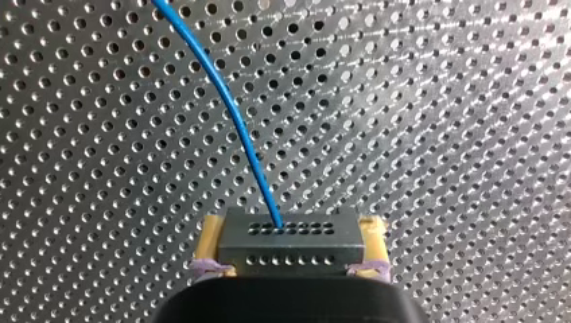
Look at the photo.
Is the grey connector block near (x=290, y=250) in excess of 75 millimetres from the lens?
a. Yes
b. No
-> a.
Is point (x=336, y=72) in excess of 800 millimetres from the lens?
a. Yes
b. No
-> b.
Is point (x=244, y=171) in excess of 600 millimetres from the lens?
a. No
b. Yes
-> a.
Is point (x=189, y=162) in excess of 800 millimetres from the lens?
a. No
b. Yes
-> a.
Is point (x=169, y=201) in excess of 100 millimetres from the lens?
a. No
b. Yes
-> b.
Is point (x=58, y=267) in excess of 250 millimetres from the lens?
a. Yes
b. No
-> a.
